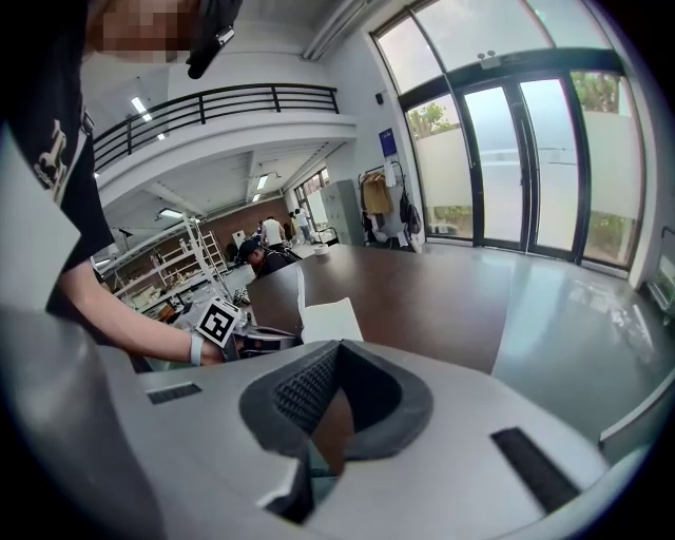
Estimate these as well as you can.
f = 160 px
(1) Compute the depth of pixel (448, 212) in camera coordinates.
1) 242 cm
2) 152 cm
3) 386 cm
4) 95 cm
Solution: 1) 242 cm
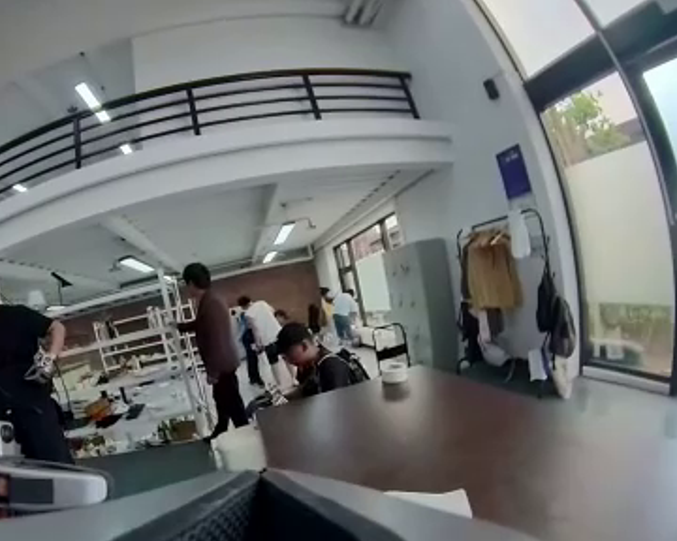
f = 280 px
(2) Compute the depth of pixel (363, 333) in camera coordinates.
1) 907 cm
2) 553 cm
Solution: 2) 553 cm
